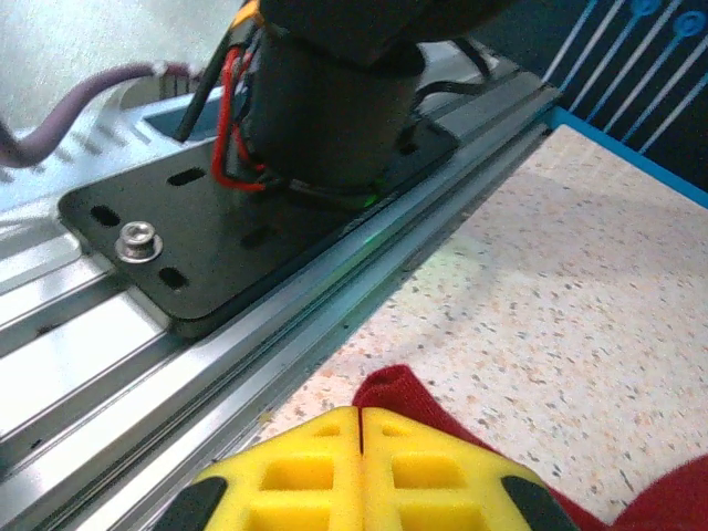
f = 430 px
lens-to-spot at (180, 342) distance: 136 millimeters.
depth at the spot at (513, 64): 414 millimeters.
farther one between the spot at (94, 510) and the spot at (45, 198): The spot at (45, 198).
